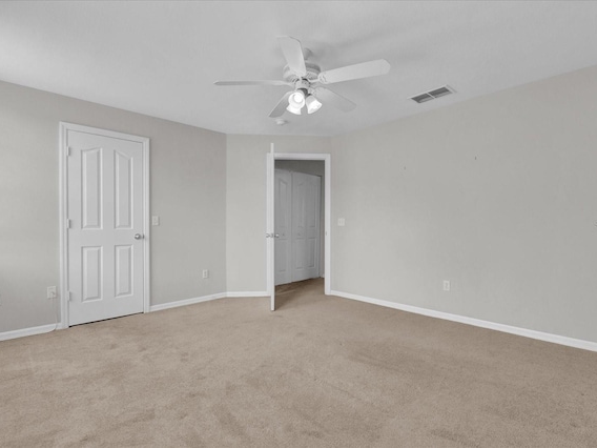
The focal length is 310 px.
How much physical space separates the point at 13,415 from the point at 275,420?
1.52 meters

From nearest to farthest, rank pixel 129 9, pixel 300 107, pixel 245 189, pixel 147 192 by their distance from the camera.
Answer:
pixel 129 9, pixel 300 107, pixel 147 192, pixel 245 189

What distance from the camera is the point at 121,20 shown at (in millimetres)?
2078

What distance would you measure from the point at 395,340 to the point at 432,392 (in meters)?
0.94

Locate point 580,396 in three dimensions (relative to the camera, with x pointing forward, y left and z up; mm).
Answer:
(1988, -1817, -1113)

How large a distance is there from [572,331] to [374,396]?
2.17 meters

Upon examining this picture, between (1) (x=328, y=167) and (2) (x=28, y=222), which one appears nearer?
(2) (x=28, y=222)

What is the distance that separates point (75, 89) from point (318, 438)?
3769 millimetres

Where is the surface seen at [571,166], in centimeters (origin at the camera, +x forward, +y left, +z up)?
(283, -250, 52)

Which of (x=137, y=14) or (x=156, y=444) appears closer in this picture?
(x=156, y=444)

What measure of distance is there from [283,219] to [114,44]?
3.73 meters

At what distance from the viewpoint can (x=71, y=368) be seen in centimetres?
235

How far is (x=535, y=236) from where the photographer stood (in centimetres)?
300

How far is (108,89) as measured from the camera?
3144 millimetres

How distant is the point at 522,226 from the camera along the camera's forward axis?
3080 millimetres

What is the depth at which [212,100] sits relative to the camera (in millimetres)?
3407

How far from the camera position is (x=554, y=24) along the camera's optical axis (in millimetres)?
2123

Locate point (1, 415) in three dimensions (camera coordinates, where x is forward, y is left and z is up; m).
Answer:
(1.77, 1.71, -1.10)

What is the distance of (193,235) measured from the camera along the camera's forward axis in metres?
4.35

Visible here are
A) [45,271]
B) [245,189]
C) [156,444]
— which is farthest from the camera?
[245,189]

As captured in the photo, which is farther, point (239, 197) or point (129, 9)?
point (239, 197)

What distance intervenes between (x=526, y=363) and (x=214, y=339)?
105 inches

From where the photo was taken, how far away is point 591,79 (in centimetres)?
273
